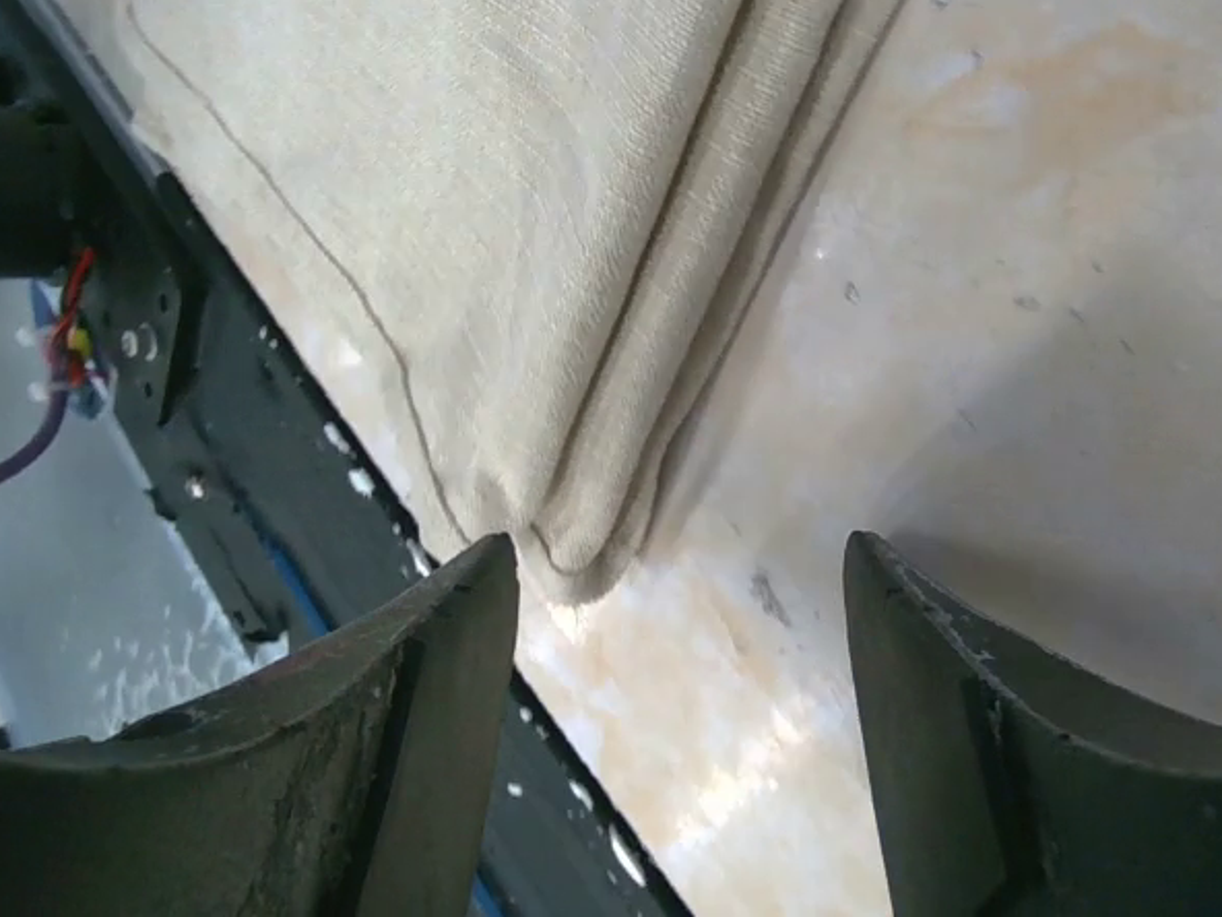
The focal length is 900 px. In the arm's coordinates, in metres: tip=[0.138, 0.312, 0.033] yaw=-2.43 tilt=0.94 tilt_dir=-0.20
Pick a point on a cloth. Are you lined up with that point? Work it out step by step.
Cloth: pixel (488, 122)
Where the gripper would land if it went straight down: (759, 522)
Error right in the picture ≈ -0.072 m
Error up in the picture ≈ 0.078 m
Picture right, in the arm's axes = (cos(yaw), sin(yaw)) = (cos(-2.43), sin(-2.43)) = (-0.757, -0.653)
Picture up, in the arm's axes = (-sin(yaw), cos(yaw)) = (0.653, -0.757)
Move = error right * picture right + error up * picture up = -0.072 * (-0.757, -0.653) + 0.078 * (0.653, -0.757) = (0.105, -0.012) m
Goal = tip + move = (0.138, 0.312) + (0.105, -0.012) = (0.243, 0.300) m
Distance to move = sqrt(0.105^2 + (-0.012)^2) = 0.106 m
Lined up (within 0.02 m)? 0.106 >= 0.02, so no
